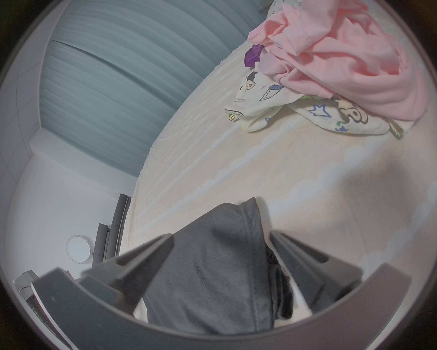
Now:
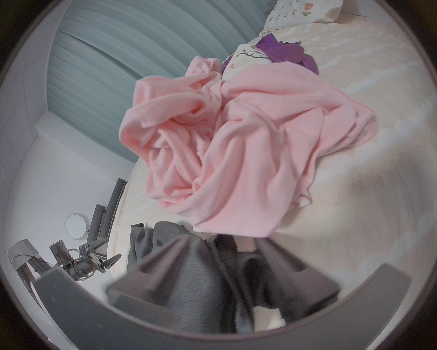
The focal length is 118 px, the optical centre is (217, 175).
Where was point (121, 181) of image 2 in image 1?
[124, 197]
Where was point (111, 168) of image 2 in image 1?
[113, 184]
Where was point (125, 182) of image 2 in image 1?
[128, 197]
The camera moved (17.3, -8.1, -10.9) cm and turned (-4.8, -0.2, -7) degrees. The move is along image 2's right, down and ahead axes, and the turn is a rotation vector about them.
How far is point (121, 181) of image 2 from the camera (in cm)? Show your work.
Match in image 1: (124, 197)
Lens distortion: too large to triangulate
Depth by eye ≈ 200.2 cm
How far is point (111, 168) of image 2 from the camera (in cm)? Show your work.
Match in image 1: (113, 184)
Lens distortion: too large to triangulate
Depth by eye ≈ 190.8 cm
